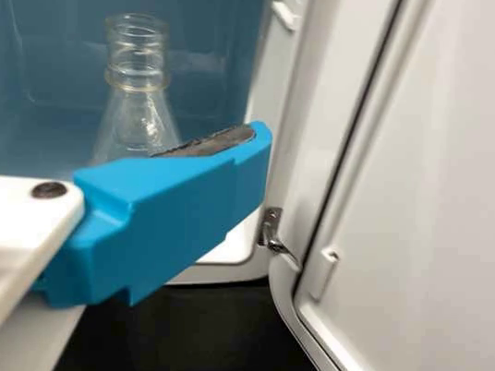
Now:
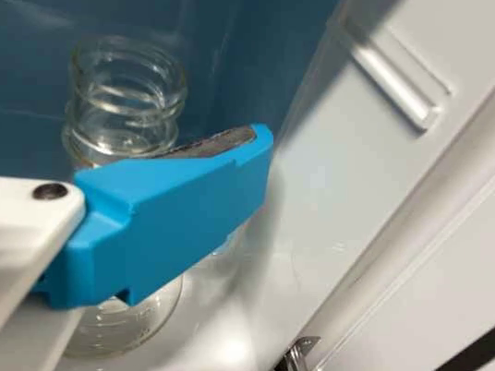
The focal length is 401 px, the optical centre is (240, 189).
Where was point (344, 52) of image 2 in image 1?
[270, 8]
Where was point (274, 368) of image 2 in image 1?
[258, 242]
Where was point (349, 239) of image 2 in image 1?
[276, 118]
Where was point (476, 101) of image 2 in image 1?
[305, 3]
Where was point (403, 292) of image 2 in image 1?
[308, 144]
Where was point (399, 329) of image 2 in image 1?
[310, 170]
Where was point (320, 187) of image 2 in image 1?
[267, 99]
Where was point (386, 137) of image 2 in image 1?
[285, 46]
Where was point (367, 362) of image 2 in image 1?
[300, 204]
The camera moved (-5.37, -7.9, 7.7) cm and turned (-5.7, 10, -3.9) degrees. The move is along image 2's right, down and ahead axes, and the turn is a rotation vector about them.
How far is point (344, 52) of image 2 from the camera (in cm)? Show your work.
In image 1: (270, 8)
Lens distortion: small
Corrected for the turn = (270, 8) rotated by (5.7, -10, 3.9) degrees = (214, -42)
Parallax in x = 214 − 344 = -130 px
Pixels from centre = 214 − 240 = -26 px
Depth = (focal length × move right − pixels from centre × move ahead) ÷ parallax = (401 × (-5.37) − (-26) × 7.7) ÷ (-130) = (-2153.37 − (-200.2)) ÷ (-130) = -1953.17 ÷ (-130) = 15.0 cm
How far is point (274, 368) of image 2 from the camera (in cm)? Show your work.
In image 1: (258, 242)
Lens distortion: small
Corrected for the turn = (258, 242) rotated by (5.7, -10, 3.9) degrees = (186, 201)
Parallax in y = 201 − 368 = -167 px
Pixels from centre = 201 − 189 = 12 px
Depth = (focal length × move down − pixels from centre × move ahead) ÷ parallax = (401 × (-7.9) − 12 × 7.7) ÷ (-167) = (-3167.9 − 92.4) ÷ (-167) = -3260.3 ÷ (-167) = 19.5 cm
